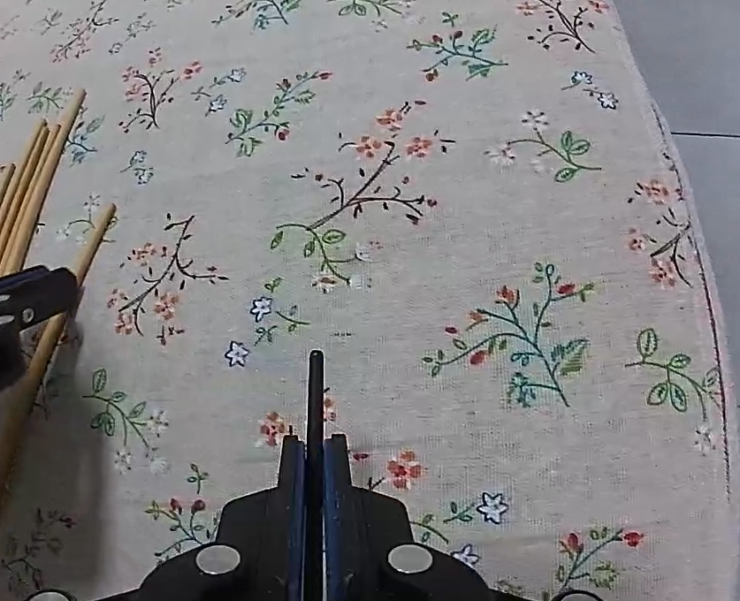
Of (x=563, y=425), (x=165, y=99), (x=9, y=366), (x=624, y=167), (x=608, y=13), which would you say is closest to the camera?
(x=9, y=366)

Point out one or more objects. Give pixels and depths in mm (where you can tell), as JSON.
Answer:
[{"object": "thin black chopstick", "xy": [316, 397]}, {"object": "chopstick group", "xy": [18, 211], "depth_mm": 242}]

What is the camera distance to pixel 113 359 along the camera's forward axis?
0.198 metres

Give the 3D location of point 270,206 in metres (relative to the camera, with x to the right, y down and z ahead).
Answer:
(-0.038, -0.036, 0.205)

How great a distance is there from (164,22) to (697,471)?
12.85 inches

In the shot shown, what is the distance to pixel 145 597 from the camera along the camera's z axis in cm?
6.4

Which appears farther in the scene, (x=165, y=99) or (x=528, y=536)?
(x=165, y=99)

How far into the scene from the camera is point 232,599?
70 millimetres

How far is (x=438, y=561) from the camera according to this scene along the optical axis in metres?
0.078

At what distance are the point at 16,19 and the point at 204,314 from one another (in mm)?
340

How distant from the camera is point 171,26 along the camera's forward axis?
0.264 meters

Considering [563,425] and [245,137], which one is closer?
[563,425]

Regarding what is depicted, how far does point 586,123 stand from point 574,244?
52mm

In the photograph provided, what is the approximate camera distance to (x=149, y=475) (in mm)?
177

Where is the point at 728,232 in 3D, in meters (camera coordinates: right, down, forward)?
(0.371, -0.072, 0.471)

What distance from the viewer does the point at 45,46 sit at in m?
0.294

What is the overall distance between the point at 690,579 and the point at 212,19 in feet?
1.054

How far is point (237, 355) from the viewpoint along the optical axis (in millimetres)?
186
